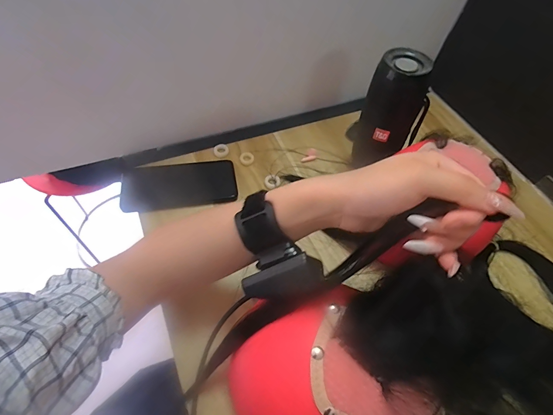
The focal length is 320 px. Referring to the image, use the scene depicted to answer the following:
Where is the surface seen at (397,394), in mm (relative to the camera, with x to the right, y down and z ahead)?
(90, 139, 239)

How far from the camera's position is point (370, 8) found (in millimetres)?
476

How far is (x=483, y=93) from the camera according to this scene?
1.814 feet

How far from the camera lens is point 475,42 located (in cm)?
53.6

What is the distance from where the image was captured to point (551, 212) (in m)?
0.499

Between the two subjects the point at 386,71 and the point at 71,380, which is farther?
the point at 386,71

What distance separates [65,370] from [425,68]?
450mm

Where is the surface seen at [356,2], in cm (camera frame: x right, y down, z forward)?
(11.4, -29.4, 45.8)

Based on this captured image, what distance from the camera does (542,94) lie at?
514 mm

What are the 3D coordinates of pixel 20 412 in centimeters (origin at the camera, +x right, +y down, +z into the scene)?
(-14.7, 11.8, 18.4)

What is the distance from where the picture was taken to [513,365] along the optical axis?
35.2cm

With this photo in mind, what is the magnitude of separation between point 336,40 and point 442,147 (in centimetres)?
23.7

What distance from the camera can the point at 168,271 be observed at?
31.2 centimetres

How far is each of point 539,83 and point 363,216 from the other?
49.4 cm

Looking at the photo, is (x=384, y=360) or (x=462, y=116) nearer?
(x=384, y=360)

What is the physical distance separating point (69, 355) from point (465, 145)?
443mm

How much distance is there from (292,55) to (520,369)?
48.5 cm

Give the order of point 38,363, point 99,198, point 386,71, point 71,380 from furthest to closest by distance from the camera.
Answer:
1. point 99,198
2. point 386,71
3. point 71,380
4. point 38,363

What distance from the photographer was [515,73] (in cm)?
52.5

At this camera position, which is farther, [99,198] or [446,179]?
[99,198]

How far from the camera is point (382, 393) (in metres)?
0.239

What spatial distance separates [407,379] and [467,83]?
526 millimetres

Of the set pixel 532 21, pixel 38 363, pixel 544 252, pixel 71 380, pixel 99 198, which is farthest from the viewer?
pixel 99 198
